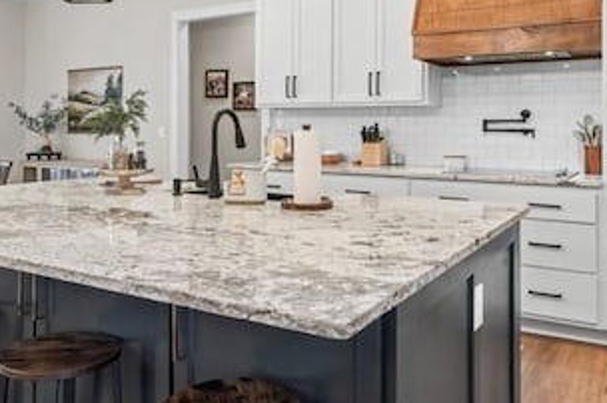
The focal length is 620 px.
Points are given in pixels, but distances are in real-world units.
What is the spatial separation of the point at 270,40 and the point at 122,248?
11.7 feet

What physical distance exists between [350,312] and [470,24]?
315cm

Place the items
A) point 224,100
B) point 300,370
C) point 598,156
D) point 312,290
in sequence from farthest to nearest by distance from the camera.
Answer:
point 224,100, point 598,156, point 300,370, point 312,290

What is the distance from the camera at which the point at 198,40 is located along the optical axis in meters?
7.55

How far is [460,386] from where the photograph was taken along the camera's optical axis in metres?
1.81

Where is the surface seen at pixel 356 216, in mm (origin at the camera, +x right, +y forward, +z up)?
(187, 2187, -46)

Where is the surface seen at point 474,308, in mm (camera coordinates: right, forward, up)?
(506, 1868, -309)

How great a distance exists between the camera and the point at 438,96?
4469mm

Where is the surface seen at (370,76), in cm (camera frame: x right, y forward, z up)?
(49, 447, 92)

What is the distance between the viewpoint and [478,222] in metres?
2.01

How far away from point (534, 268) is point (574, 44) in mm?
1338

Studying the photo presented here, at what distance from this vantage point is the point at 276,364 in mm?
1544

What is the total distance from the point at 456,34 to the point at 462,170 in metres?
0.99

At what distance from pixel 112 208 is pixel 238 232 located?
30.0 inches

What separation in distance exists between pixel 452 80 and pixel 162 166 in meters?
3.13

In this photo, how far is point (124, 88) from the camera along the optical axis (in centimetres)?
657

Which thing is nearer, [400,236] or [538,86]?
[400,236]

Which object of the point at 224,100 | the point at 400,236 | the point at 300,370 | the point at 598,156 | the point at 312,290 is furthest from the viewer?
the point at 224,100

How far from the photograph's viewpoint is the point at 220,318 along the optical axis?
161cm

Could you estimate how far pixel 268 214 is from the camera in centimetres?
225

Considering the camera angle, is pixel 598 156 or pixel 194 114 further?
pixel 194 114

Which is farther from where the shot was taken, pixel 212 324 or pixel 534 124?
pixel 534 124

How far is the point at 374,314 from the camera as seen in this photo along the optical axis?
1.10 m
